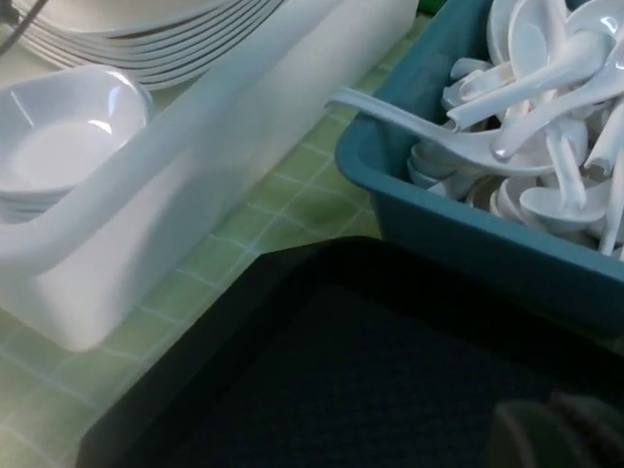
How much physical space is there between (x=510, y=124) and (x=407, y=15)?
22.6 centimetres

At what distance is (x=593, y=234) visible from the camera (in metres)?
0.52

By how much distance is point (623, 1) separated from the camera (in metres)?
0.62

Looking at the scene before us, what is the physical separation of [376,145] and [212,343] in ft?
0.55

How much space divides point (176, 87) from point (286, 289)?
0.24 metres

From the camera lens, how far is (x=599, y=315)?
518 mm

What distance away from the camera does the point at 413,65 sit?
581 mm

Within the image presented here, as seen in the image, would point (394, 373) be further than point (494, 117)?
No

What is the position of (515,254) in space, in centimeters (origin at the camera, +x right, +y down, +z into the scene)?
(12.1, 1.3, 50.3)

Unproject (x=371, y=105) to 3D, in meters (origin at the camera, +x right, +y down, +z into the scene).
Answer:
(0.039, -0.083, 0.541)

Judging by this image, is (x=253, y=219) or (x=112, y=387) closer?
(x=112, y=387)

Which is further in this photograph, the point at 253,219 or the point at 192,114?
the point at 253,219

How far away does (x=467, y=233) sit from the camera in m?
0.51

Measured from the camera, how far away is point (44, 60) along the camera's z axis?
0.74 meters

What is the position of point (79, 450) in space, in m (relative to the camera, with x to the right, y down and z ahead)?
(-0.137, 0.128, 0.478)

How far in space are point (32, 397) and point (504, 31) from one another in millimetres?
420

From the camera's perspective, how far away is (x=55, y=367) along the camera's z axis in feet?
1.70

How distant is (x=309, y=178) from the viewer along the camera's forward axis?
642mm

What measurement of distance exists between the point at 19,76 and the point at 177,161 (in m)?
0.32

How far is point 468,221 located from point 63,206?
230mm

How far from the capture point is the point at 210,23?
0.67m
